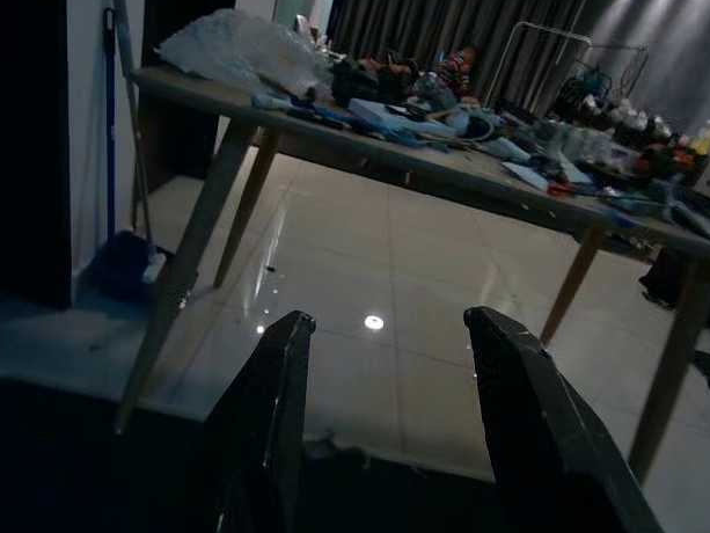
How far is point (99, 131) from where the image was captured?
4.210 feet

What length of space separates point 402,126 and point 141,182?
3.056 feet

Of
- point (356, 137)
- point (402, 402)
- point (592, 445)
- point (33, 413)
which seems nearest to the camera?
point (592, 445)

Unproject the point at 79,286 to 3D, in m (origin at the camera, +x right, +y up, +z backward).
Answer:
(-0.813, -0.060, -1.398)

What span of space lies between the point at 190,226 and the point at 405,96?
0.490m

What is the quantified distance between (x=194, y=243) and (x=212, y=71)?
0.309 m

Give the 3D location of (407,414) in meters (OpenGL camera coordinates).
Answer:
(0.152, -0.425, -1.365)

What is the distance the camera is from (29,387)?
3.420 feet

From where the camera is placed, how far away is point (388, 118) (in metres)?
0.814

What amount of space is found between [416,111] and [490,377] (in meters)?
0.870

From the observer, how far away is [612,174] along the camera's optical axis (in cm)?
89.7

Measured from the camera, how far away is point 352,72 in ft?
2.891

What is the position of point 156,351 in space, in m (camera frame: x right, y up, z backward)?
(-0.420, -0.181, -1.009)

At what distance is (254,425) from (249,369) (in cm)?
1.5

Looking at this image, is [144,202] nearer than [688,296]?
No

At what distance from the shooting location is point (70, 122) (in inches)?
45.12

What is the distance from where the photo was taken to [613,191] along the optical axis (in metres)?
0.868

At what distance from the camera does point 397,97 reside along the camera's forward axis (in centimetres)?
92.3

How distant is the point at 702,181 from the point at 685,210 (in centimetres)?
12.5

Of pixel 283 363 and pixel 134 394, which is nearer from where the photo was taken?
pixel 283 363

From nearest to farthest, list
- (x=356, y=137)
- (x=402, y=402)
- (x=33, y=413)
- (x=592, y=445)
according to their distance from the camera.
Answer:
(x=592, y=445) < (x=356, y=137) < (x=33, y=413) < (x=402, y=402)

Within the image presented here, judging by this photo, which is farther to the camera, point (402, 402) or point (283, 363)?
point (402, 402)

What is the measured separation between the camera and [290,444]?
0.077 meters
